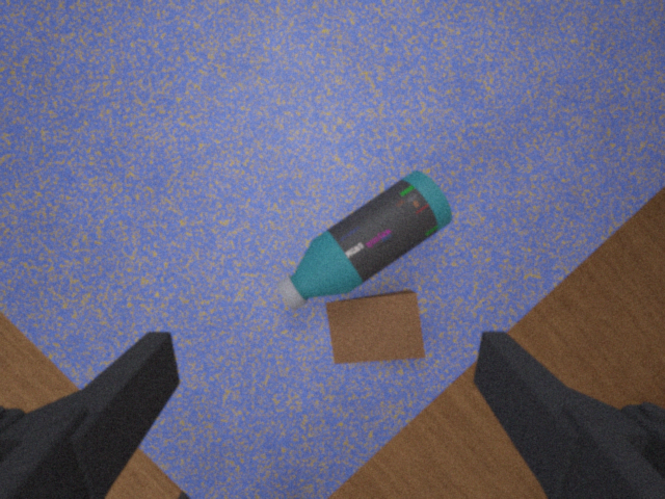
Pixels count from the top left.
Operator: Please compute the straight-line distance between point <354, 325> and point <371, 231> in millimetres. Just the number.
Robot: 106
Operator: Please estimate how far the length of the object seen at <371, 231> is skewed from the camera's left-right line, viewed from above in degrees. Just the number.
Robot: 34
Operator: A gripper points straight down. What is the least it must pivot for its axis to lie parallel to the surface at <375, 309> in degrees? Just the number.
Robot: 77
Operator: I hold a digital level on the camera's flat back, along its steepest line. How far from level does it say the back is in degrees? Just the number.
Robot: 4
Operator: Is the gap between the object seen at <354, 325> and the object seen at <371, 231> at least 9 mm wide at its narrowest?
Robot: Yes
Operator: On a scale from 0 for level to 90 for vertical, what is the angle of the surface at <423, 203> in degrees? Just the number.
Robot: 5
